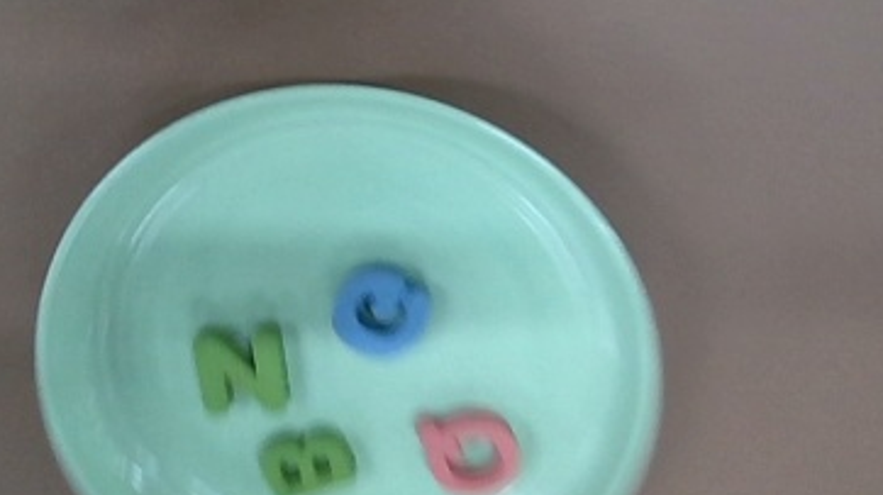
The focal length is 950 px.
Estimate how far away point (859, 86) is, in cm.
28.6
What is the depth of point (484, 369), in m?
0.320
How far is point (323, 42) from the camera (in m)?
0.290
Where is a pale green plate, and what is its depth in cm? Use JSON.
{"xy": [232, 227], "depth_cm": 30.8}
